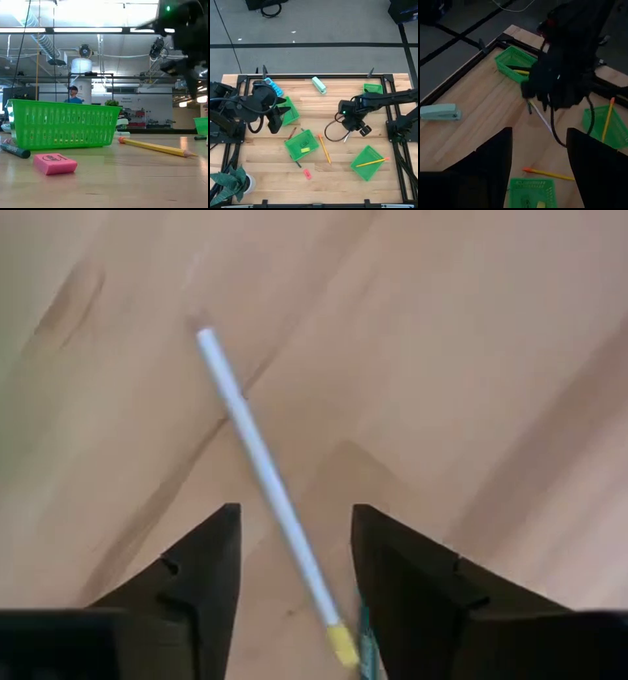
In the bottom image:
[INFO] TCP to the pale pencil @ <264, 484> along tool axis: 0.08 m
